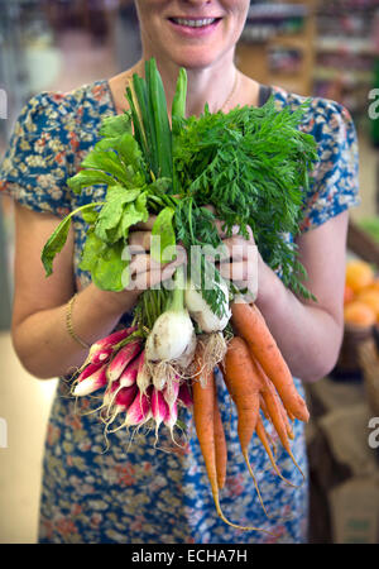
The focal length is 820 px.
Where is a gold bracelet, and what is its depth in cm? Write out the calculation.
Position in the image: (70, 324)
Edge pixels: (68, 301), (82, 347)
Span in pixels = √((82 − 68)² + (347 − 301)²) = 48 px
Real span ≈ 5.2 cm
Depth = focal length × real span / span in pixels = 820 × 5.2 / 48 = 88.8 cm
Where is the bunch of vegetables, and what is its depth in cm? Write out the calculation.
Position in the image: (193, 299)
Edge pixels: (182, 71), (228, 522)
Span in pixels = √((228 − 182)² + (522 − 71)²) = 453 px
Real span ≈ 44.7 cm
Depth = focal length × real span / span in pixels = 820 × 44.7 / 453 = 80.9 cm
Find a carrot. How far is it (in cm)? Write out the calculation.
Position in the image: (209, 431)
Edge pixels: (197, 349), (229, 525)
Span in pixels = √((229 − 197)² + (525 − 349)²) = 179 px
Real span ≈ 19.4 cm
Depth = focal length × real span / span in pixels = 820 × 19.4 / 179 = 88.9 cm
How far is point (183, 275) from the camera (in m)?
0.80
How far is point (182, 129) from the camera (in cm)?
80.1
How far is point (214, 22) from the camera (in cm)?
85.5
